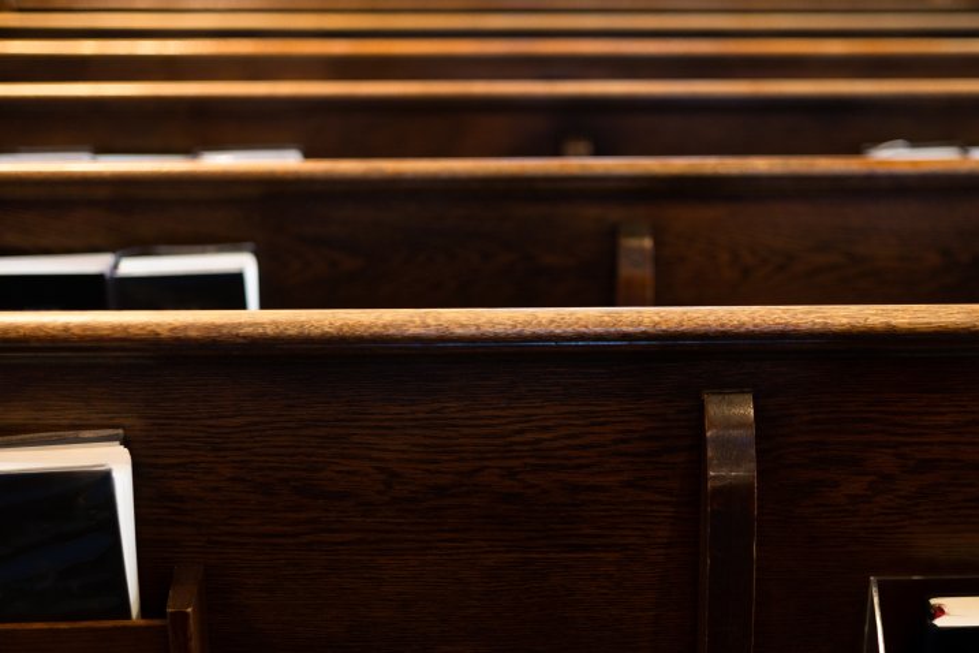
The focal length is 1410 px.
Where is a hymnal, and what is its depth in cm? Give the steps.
Pixel: (186, 279)
Edge pixels: (114, 280), (257, 276)
Size in the image = sqrt((257 - 114)^2 + (280 - 276)^2) = 143 px
Real size ≈ 14.2 cm
Depth = focal length * real size / size in the image = 1410 * 14.2 / 143 = 140.0 cm
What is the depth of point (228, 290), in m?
1.403
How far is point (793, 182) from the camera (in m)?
1.508
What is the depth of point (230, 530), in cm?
112.3
